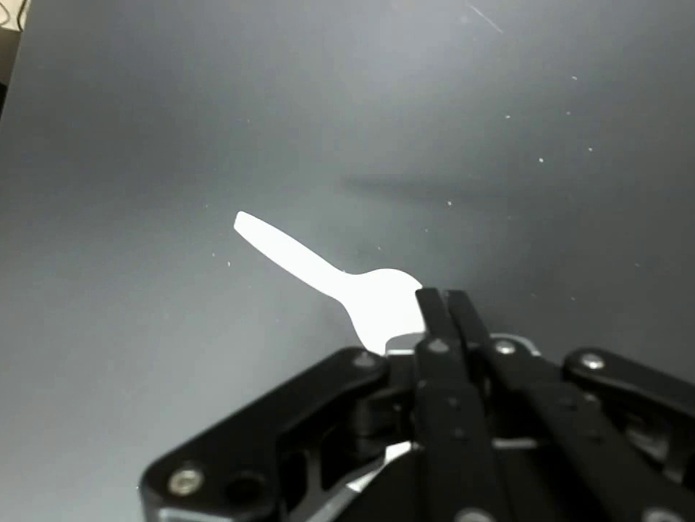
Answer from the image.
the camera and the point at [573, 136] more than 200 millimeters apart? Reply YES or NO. YES
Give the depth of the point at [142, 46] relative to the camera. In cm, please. I'd estimate 35.9 centimeters.
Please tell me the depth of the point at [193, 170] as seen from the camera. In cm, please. The depth is 36.9 centimeters.
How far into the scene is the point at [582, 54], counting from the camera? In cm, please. Its depth is about 28.9 centimeters.
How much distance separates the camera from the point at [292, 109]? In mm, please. It's roughly 340 millimeters from the lens.
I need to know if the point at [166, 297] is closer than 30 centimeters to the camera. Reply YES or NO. NO
